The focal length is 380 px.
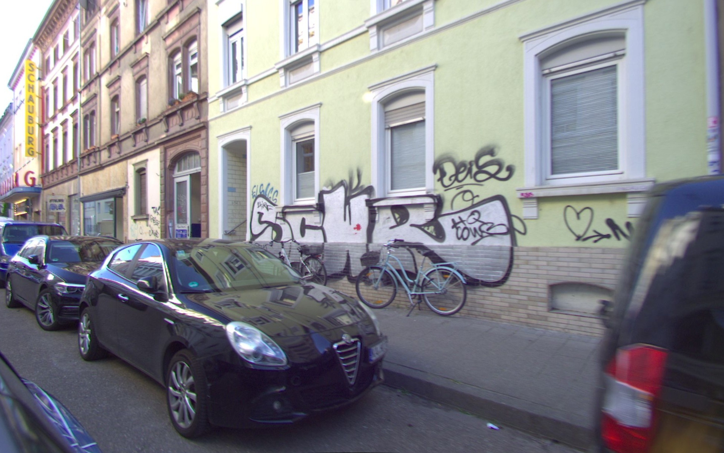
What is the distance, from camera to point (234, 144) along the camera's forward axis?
1046 centimetres

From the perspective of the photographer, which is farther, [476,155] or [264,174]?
[264,174]

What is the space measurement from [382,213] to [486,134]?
2.18 metres

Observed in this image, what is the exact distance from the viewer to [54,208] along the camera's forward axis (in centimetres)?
2154

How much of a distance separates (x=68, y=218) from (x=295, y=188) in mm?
20117

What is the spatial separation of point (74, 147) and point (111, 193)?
25.7ft

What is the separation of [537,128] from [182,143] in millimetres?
10682

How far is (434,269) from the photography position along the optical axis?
5.90 m

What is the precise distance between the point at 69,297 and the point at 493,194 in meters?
6.48

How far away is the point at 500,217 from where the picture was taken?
17.6ft

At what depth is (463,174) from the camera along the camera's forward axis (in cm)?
576

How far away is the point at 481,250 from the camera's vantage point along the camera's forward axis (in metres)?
5.50

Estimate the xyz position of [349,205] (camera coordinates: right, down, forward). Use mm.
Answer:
(-134, -372, 7271)

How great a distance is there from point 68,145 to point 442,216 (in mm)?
24523

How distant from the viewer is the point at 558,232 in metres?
4.89

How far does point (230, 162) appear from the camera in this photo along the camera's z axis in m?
10.7

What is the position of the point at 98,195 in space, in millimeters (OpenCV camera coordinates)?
(-12007, -1357, 17513)

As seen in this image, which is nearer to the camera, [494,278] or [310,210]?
[494,278]

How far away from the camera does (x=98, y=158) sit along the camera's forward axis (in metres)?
17.7

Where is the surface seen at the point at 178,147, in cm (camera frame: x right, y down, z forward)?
(-583, -246, 1229)

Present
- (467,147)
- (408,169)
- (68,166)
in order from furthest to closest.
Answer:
(68,166) → (408,169) → (467,147)

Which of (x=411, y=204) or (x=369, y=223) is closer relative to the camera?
(x=411, y=204)

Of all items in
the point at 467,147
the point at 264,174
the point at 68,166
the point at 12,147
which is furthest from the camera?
the point at 12,147
